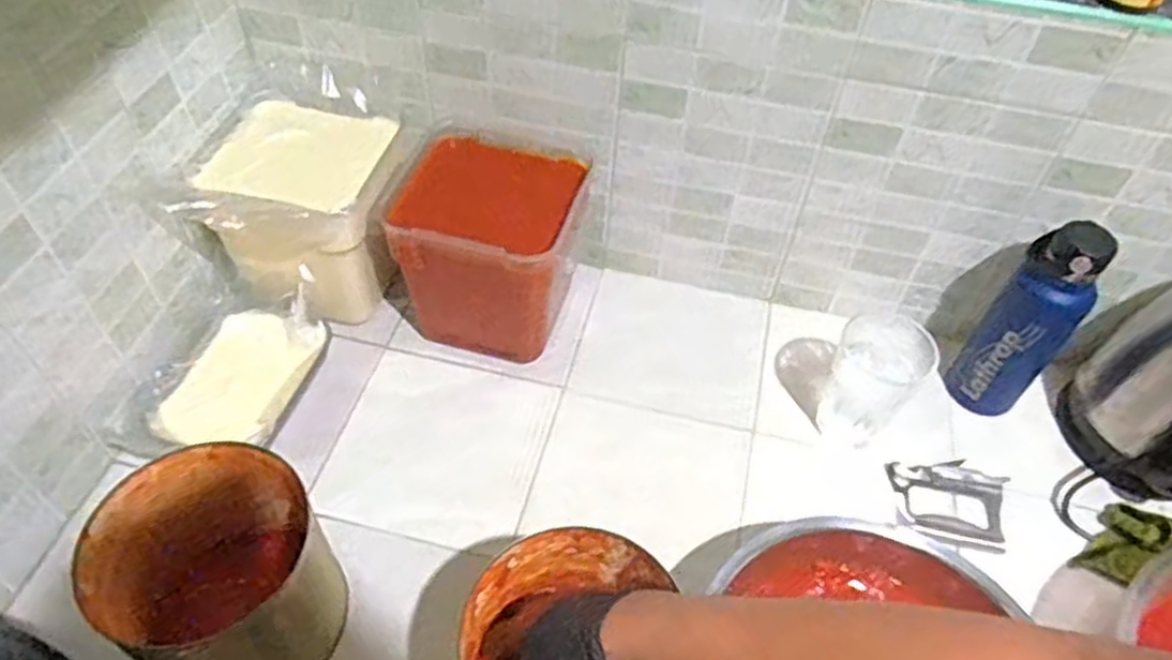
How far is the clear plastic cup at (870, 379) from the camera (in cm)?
79.4
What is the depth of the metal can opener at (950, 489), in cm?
76.7
